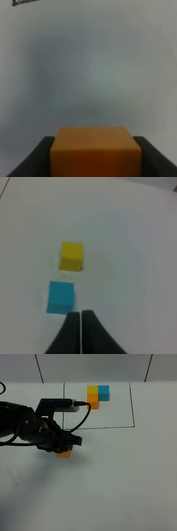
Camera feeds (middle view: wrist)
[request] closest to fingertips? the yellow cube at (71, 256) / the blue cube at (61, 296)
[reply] blue cube
